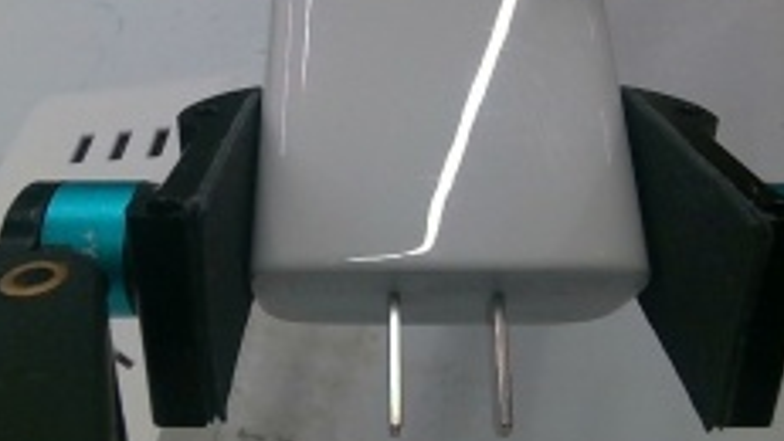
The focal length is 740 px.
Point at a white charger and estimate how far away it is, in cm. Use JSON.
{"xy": [449, 195], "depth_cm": 8.0}
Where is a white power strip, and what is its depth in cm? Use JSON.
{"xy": [100, 133], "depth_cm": 24.8}
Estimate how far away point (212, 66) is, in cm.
31.0
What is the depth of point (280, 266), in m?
0.078
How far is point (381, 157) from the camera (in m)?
0.082
